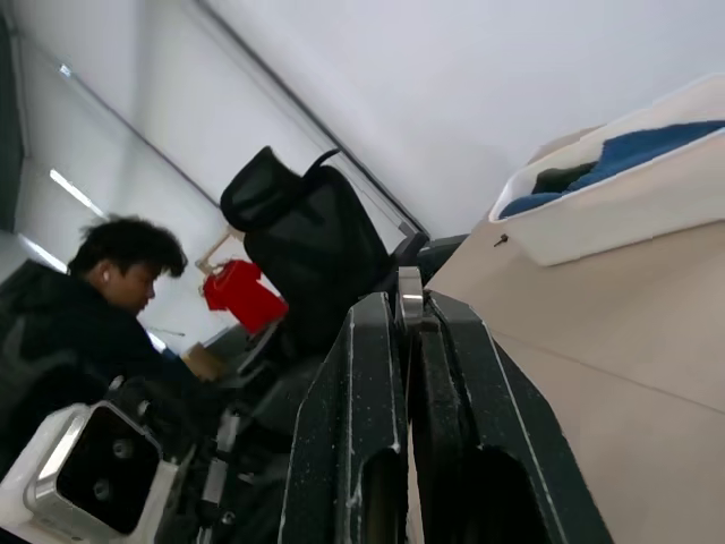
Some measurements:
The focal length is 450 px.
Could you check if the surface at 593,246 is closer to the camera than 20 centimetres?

nope

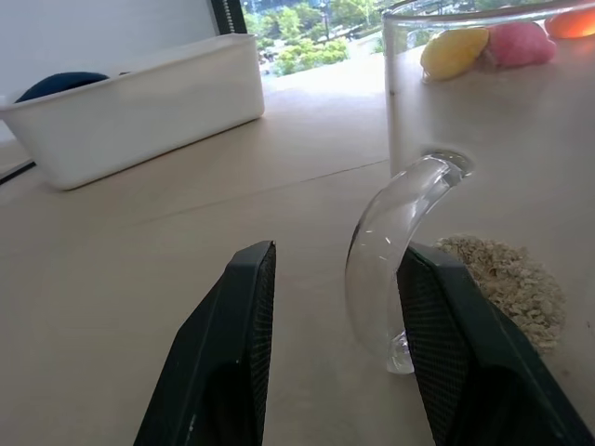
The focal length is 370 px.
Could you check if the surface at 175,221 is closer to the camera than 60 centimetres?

yep

